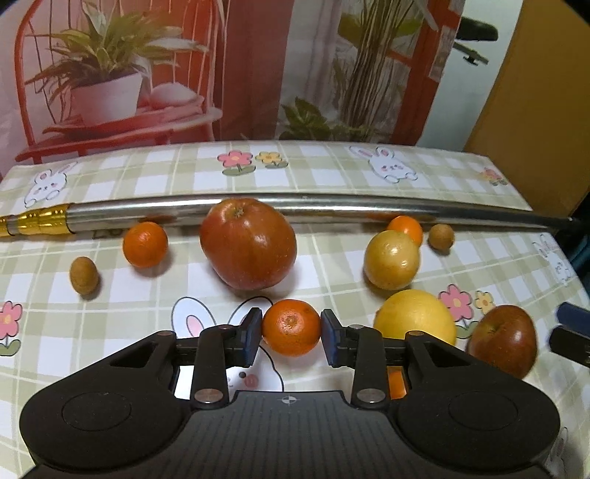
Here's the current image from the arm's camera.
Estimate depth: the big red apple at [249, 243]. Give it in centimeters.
The big red apple at [249, 243] sits about 16.8 cm away.
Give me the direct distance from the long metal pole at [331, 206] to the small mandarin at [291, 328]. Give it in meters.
The distance is about 0.125 m.
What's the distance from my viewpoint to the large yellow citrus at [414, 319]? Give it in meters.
Maybe 0.146 m.
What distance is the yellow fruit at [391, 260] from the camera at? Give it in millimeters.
Roughly 188 mm.
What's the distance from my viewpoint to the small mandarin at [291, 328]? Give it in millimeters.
141 mm or so.
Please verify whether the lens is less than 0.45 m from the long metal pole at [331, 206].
yes
